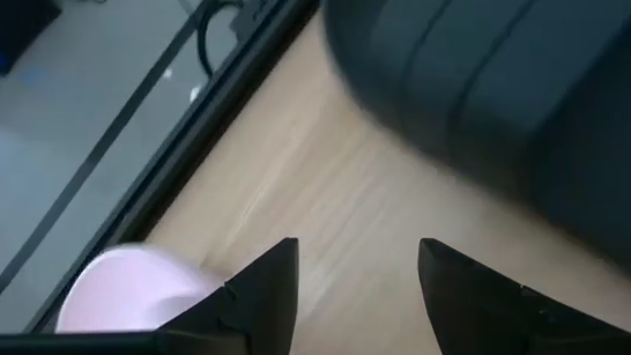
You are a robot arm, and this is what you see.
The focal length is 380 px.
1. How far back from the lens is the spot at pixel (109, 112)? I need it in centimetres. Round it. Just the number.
156
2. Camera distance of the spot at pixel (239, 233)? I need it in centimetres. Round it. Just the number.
23
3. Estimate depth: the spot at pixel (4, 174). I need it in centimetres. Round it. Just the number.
173
